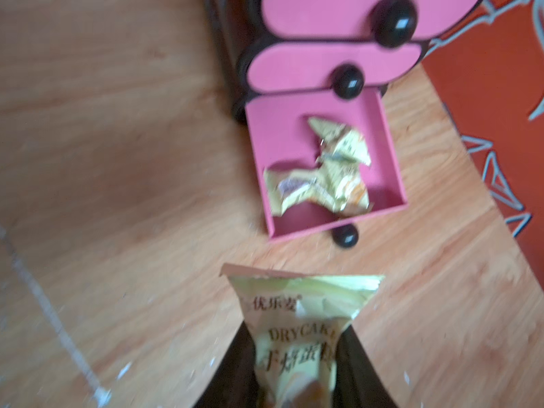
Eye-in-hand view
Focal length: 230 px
the surface at (270, 376) depth (from camera) ... 68 mm
camera depth of the surface at (537, 57) ... 298 mm
line length the surface at (374, 120) to the surface at (95, 178) ... 310 mm
the surface at (433, 98) to the surface at (537, 57) straight line ... 137 mm
the surface at (433, 98) camera distance ... 367 mm
